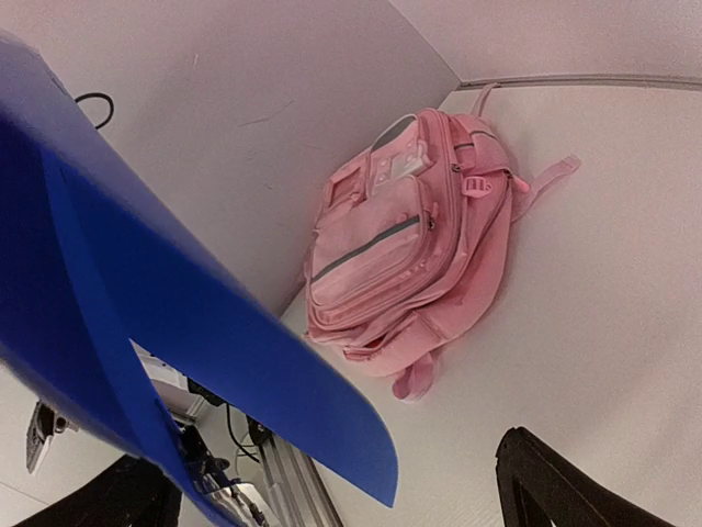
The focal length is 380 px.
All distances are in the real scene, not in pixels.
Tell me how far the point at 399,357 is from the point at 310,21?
646mm

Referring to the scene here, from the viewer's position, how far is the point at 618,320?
11.38 inches

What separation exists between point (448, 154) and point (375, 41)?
378 millimetres

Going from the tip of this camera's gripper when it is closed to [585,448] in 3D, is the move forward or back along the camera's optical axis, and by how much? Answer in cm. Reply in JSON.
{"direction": "forward", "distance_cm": 15.8}

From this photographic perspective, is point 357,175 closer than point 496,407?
No

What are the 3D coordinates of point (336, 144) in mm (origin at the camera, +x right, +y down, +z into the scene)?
(-14, -247, 755)

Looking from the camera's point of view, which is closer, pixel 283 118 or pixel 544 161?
pixel 544 161

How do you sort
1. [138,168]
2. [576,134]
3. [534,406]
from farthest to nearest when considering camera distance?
[138,168]
[576,134]
[534,406]

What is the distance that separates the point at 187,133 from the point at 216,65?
14.2cm

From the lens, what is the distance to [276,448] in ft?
1.799

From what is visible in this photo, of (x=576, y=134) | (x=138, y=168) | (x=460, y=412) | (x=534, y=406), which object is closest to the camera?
(x=534, y=406)

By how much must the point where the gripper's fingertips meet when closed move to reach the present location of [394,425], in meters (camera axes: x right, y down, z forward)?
(0.060, 0.144, 0.334)

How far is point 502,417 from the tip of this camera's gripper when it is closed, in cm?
30.2

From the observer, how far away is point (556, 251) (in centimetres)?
38.4

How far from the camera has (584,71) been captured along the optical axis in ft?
1.574

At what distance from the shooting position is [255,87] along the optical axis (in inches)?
25.94

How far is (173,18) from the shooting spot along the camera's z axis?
1.818ft

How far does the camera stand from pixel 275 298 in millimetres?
821

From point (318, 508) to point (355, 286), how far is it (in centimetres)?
29.9

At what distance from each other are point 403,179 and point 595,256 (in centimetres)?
26.5

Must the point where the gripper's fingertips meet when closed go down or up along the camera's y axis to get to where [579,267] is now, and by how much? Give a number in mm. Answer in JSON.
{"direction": "up", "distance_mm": 48}

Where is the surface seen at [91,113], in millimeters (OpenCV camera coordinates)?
(-467, -280, 558)

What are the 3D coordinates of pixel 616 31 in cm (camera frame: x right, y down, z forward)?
(38.2, -32.5, 36.0)

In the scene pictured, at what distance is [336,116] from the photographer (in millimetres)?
735

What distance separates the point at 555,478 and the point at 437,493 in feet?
1.091

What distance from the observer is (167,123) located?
622 millimetres

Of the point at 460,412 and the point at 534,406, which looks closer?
the point at 534,406
